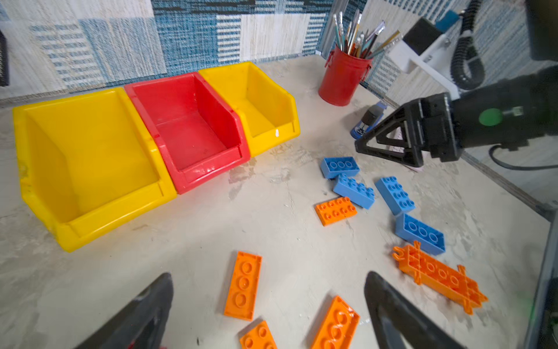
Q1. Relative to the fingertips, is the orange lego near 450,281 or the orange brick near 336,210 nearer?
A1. the orange brick

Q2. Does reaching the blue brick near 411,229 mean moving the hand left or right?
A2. right

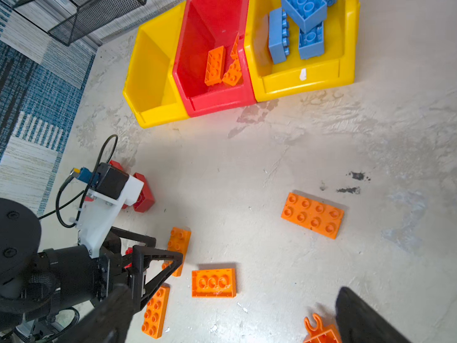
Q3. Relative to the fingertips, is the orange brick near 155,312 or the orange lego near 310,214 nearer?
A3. the orange lego

